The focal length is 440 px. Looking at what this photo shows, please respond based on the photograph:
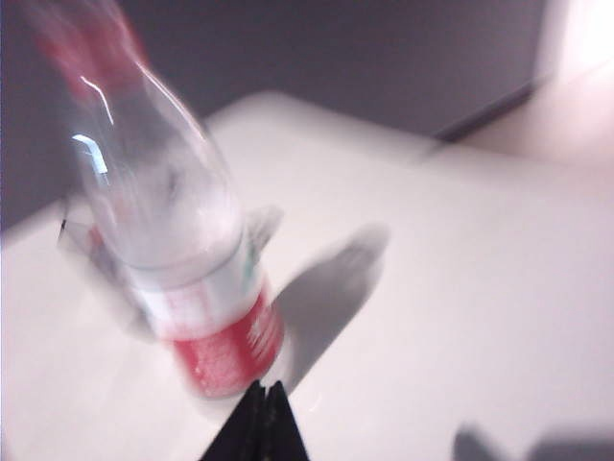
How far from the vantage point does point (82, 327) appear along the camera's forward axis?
0.39 meters

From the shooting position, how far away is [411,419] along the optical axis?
26.9 cm

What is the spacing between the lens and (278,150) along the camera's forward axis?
598mm

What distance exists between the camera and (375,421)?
272 mm

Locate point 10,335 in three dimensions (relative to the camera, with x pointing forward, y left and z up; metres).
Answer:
(0.393, 0.272, -0.096)

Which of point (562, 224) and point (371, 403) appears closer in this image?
point (371, 403)

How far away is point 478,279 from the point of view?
13.74 inches

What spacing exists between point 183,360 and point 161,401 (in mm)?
80

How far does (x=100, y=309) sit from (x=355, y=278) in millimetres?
234

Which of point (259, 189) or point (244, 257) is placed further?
point (259, 189)

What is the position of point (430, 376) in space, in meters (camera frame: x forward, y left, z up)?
(0.289, -0.078, -0.098)

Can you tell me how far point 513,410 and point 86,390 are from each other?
298 millimetres

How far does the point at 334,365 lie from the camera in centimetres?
30.9

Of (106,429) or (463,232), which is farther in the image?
(463,232)

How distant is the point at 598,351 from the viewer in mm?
282

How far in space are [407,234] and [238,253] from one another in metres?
0.22

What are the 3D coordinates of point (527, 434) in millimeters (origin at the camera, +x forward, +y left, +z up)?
(250, -123, -117)

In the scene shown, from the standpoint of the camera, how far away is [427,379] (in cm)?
28.8

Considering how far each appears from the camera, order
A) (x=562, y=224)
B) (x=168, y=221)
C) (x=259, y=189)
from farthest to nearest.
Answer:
(x=259, y=189) > (x=562, y=224) > (x=168, y=221)

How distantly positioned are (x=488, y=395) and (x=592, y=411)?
0.06 meters

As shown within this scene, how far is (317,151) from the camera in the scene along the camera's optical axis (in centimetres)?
57.8

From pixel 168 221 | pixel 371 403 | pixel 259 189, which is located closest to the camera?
pixel 168 221

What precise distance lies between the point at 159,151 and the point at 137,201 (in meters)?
0.02
